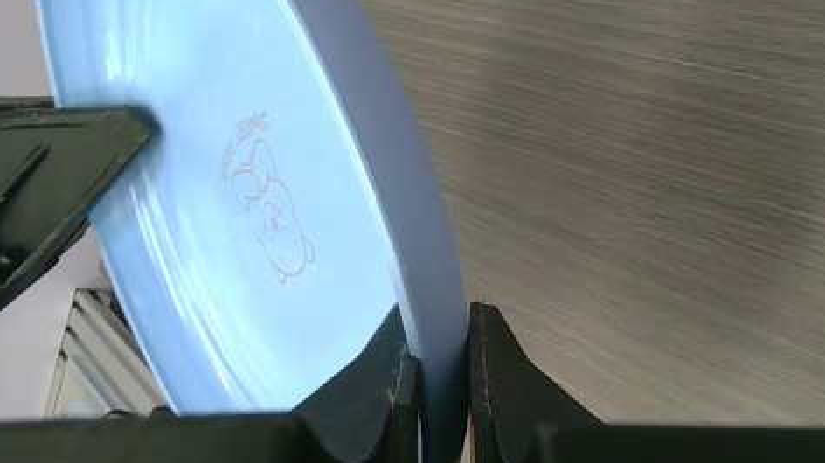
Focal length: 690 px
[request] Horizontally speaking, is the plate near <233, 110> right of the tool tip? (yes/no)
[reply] No
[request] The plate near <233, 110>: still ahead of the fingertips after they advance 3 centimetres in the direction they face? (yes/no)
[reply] Yes
